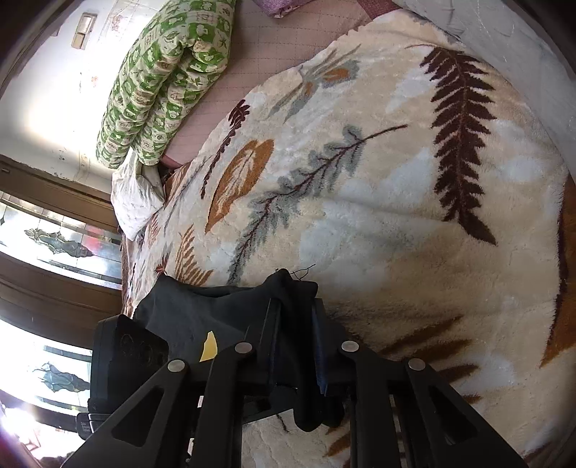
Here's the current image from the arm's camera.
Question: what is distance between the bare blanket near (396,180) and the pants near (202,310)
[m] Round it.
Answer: ~0.24 meters

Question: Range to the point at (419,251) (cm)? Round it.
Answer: 12 centimeters.

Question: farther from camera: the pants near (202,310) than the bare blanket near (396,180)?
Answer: Yes

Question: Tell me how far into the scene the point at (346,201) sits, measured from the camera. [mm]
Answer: Close to 159 millimeters.

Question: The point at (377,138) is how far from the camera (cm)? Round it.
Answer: About 15 centimeters.

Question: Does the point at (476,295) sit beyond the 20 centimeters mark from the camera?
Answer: No

